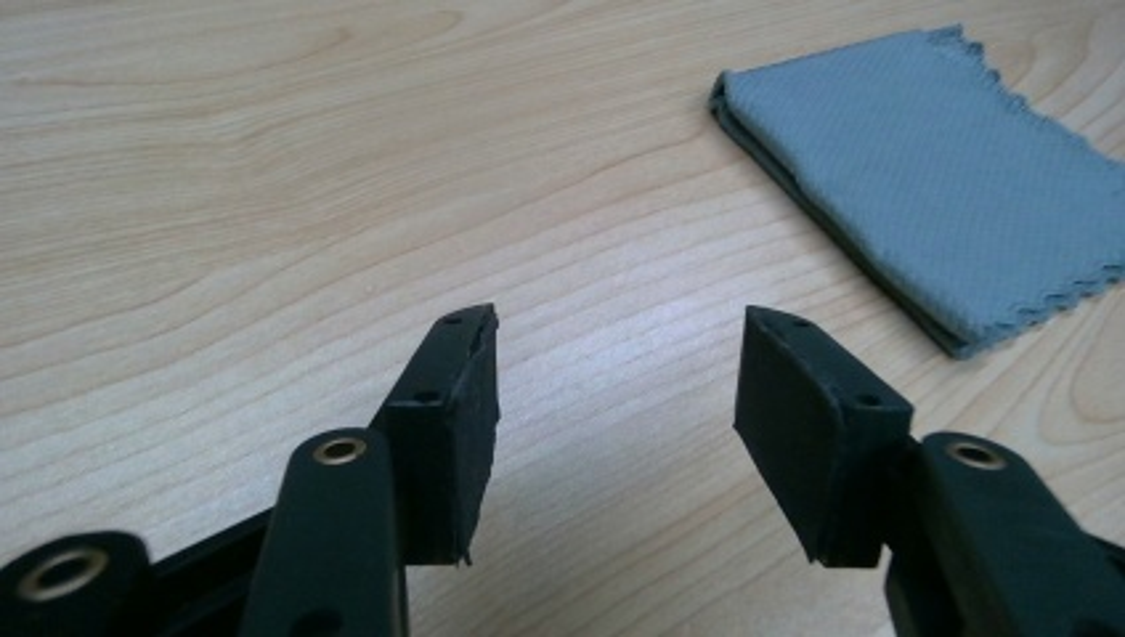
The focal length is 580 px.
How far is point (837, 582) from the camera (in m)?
0.118
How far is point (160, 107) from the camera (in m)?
0.174
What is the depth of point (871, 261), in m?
0.167
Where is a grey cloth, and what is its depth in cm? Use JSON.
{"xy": [967, 197], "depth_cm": 19.0}
